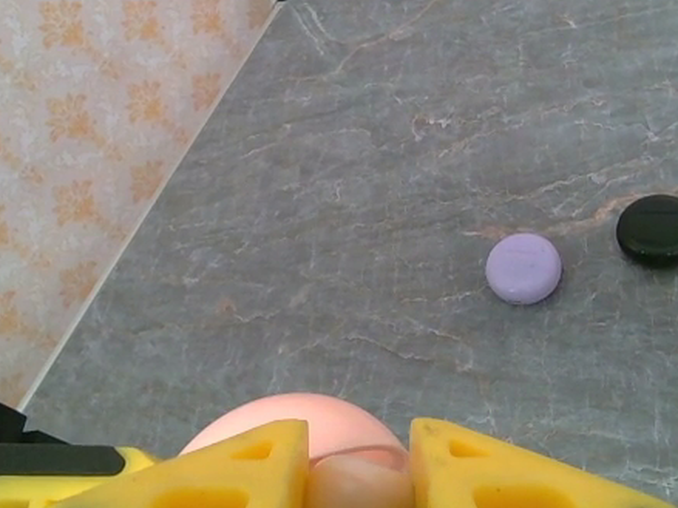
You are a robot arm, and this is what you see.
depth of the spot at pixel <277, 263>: 528 mm.
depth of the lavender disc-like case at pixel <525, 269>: 390 mm.
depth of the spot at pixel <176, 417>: 499 mm.
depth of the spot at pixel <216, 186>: 622 mm.
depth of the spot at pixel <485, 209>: 451 mm.
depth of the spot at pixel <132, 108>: 706 mm.
